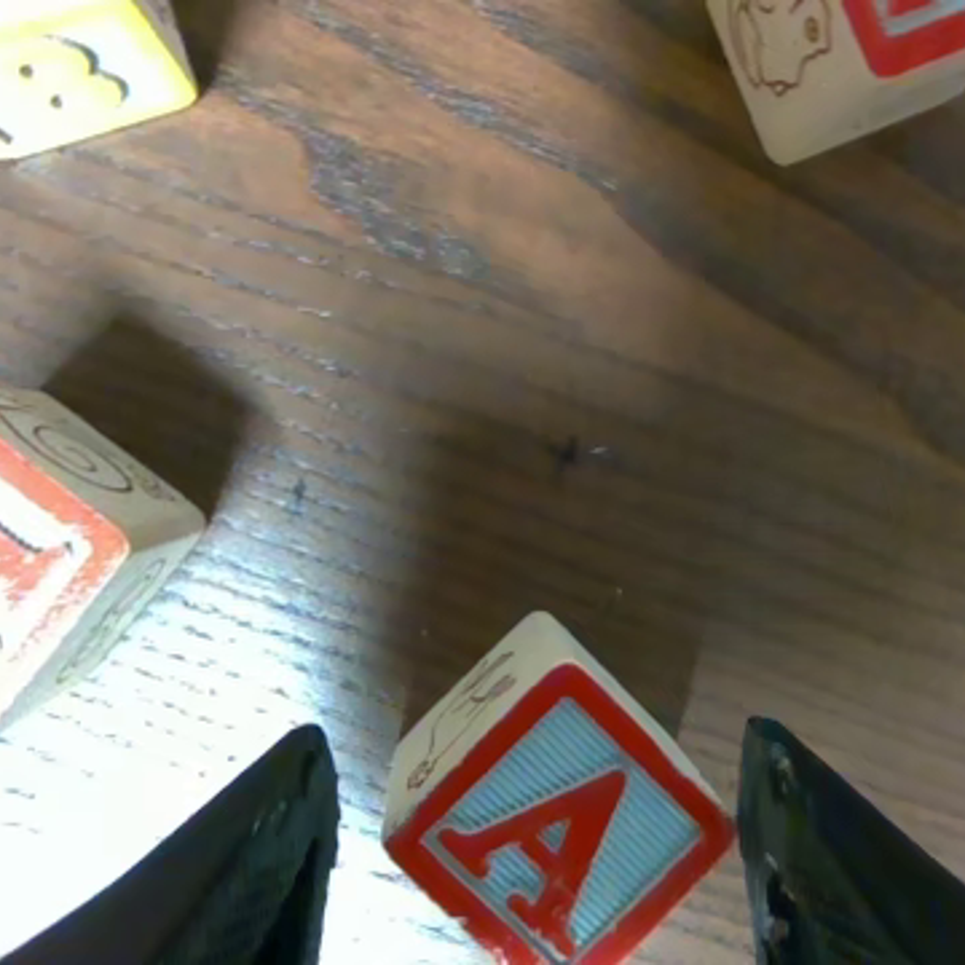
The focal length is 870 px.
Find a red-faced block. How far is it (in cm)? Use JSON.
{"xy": [556, 813], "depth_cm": 9.6}
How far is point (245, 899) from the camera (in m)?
0.068
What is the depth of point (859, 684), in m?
0.129
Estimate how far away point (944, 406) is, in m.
0.129
